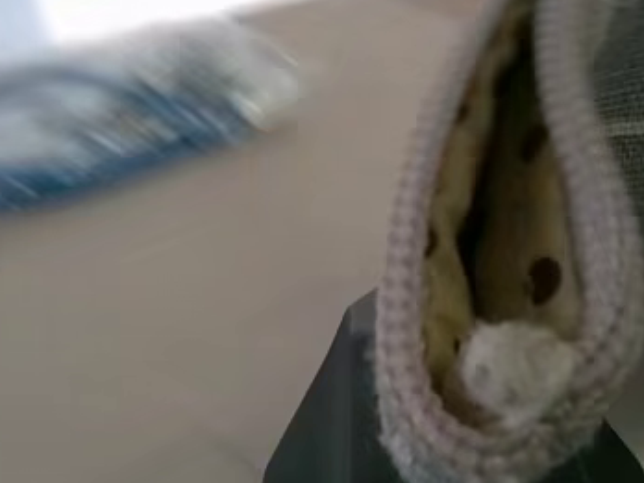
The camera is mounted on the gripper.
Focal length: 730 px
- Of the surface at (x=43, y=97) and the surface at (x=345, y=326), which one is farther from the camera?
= surface at (x=43, y=97)
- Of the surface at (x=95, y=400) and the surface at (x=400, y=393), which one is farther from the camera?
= surface at (x=95, y=400)
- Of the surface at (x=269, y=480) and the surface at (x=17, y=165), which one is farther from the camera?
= surface at (x=17, y=165)
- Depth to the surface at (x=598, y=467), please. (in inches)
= 2.4
